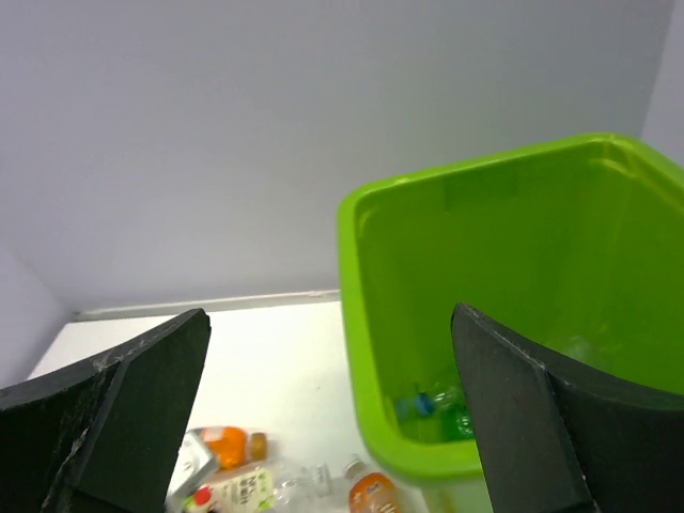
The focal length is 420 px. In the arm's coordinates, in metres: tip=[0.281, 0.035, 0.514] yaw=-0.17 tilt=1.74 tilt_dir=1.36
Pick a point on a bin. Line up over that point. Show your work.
Bin: at (358, 246)
Going straight down, the gripper lands at: (384, 464)
Offset right in the picture ≈ -0.008 m
Offset up in the picture ≈ 0.188 m
Picture right, in the arm's axes = (cos(yaw), sin(yaw)) = (cos(-0.17), sin(-0.17)) = (0.986, -0.169)
Picture up, in the arm's axes = (-sin(yaw), cos(yaw)) = (0.169, 0.986)
Move = offset right × picture right + offset up × picture up = -0.008 × (0.986, -0.169) + 0.188 × (0.169, 0.986) = (0.024, 0.187) m
Target = tip + move = (0.281, 0.035) + (0.024, 0.187) = (0.305, 0.222) m
Distance to move = √(0.024² + 0.187²) = 0.189 m
Lined up before moving (within 0.02 m)? 0.189 ≥ 0.02, so no
